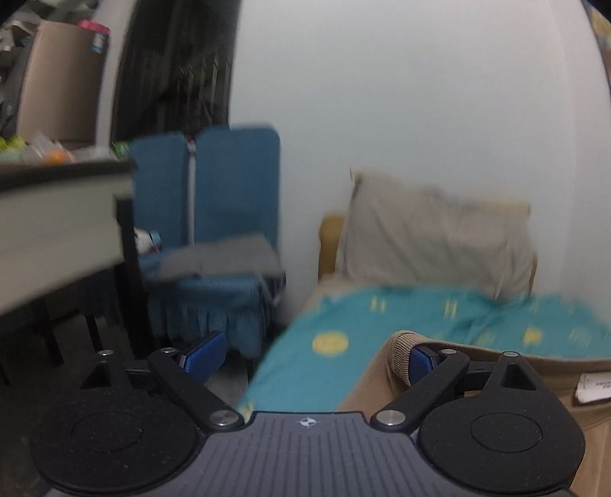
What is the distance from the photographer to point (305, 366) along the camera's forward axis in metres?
0.462

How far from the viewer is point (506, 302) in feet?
2.239

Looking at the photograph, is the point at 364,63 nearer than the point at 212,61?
Yes

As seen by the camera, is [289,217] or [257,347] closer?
[257,347]

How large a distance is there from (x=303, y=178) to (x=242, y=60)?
612 millimetres

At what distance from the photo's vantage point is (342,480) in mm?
41

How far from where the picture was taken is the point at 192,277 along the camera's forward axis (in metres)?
0.764

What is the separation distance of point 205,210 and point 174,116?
1.918ft

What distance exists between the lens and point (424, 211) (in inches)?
31.53

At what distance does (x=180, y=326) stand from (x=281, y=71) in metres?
1.022

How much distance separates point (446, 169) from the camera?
0.905m

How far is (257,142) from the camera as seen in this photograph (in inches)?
40.31

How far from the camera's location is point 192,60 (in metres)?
1.051

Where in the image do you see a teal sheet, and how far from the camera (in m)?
[344, 321], 0.586 m

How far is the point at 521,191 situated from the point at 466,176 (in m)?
0.252

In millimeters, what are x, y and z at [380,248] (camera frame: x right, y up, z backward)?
(212, 51, -816)

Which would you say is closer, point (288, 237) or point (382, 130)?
point (382, 130)

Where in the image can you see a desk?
(57,214)

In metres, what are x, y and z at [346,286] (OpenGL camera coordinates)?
(0.098, -0.054, -0.738)
